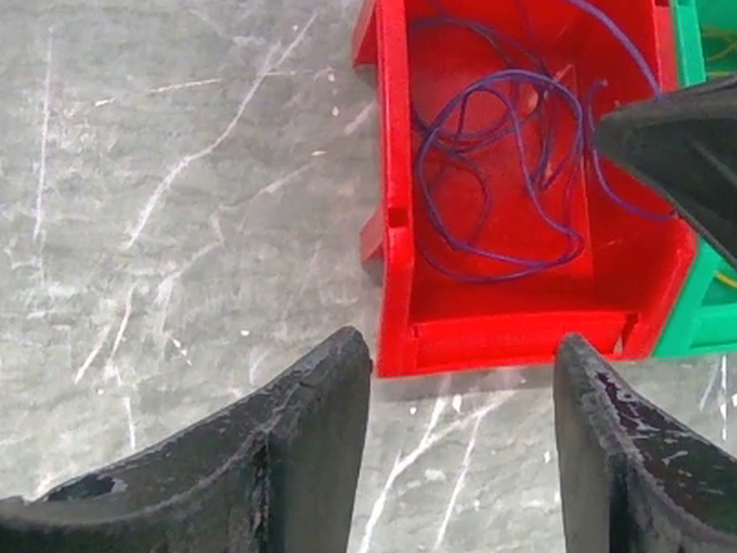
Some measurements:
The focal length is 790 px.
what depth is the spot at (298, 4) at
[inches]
approximately 14.2 inches
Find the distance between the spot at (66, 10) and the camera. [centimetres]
approximately 34.7 centimetres
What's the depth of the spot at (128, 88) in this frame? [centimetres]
approximately 34.7 centimetres
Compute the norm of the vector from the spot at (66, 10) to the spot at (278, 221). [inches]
approximately 4.9 inches
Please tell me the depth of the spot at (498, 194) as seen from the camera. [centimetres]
approximately 36.3 centimetres
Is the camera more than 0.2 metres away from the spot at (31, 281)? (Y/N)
Y
